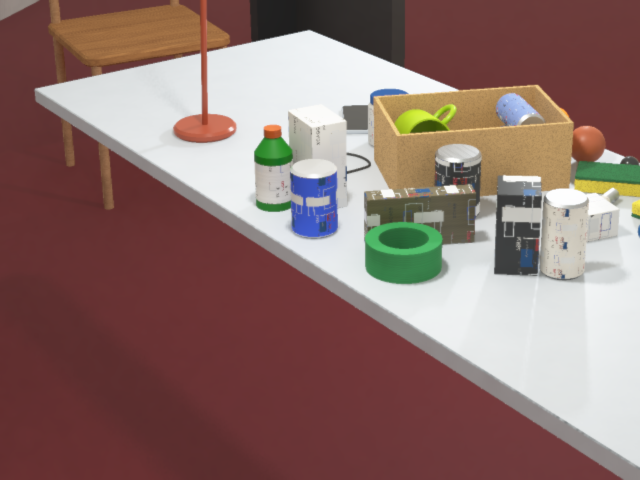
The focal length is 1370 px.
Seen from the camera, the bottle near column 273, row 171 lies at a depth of 2.24 m.
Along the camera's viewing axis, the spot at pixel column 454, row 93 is 2.44 m out.
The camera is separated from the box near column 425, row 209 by 2.11 m.
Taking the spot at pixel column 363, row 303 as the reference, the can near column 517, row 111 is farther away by 0.34 m.
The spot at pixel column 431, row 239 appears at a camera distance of 2.05 m.
